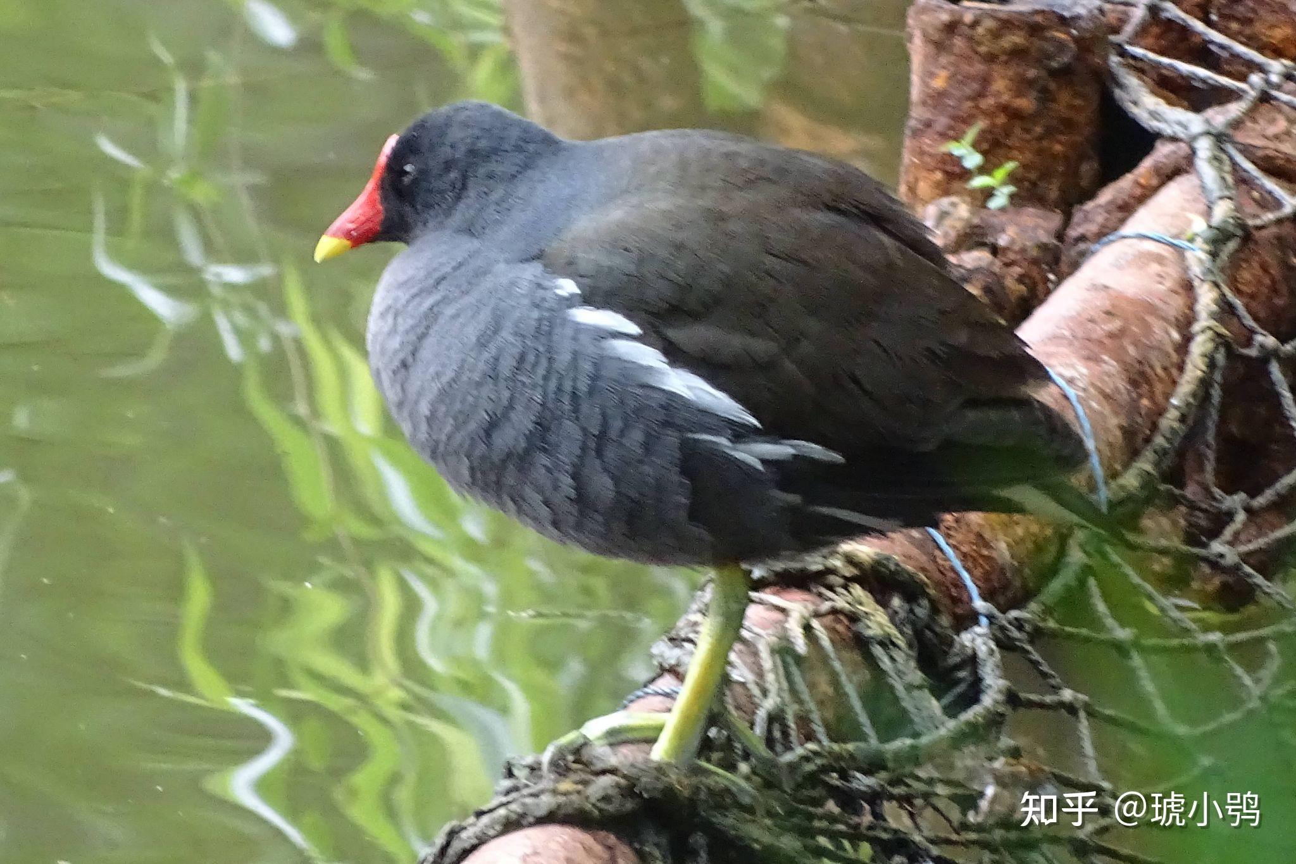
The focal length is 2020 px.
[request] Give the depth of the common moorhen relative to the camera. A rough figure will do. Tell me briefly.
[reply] Roughly 27in.
